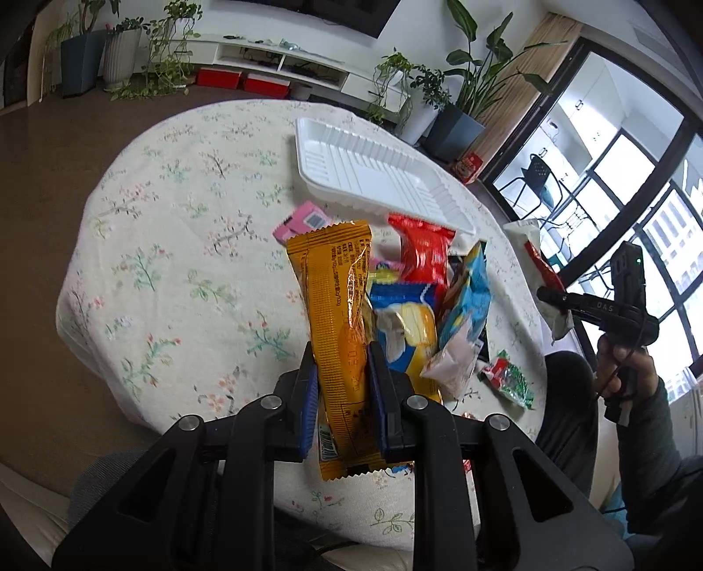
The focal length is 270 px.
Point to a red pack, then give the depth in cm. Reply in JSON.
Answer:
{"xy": [424, 255], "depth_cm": 24.5}

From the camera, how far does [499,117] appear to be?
2.113 meters

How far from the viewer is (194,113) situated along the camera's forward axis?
1.078 feet

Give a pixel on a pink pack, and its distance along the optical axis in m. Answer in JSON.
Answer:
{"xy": [302, 219], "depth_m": 0.248}

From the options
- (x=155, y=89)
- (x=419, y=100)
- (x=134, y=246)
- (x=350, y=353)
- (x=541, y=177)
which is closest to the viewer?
(x=350, y=353)

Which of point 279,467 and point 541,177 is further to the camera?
point 541,177

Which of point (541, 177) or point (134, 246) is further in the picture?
point (541, 177)

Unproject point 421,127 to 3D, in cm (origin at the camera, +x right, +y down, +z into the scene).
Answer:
(74.0, -146.0, 219.3)

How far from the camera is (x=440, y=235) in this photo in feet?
0.891

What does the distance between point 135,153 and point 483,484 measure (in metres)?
0.402

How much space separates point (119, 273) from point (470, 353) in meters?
0.255

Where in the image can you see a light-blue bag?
(465,303)

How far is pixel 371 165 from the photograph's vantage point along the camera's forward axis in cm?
42.0

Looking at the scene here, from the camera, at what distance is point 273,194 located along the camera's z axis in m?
0.281

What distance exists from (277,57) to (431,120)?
4.928 feet

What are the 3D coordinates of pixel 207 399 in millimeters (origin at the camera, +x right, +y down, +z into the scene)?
(-84, 72, 140)

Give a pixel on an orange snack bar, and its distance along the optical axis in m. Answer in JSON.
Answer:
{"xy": [336, 303], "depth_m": 0.108}

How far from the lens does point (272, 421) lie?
70 millimetres

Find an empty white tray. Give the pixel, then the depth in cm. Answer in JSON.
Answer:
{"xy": [374, 175], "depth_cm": 40.1}

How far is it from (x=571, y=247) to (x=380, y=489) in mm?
3450

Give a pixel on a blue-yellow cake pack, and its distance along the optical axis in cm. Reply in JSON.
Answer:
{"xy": [404, 325], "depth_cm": 18.5}

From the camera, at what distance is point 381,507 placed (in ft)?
0.431

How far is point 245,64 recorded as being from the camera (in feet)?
4.938
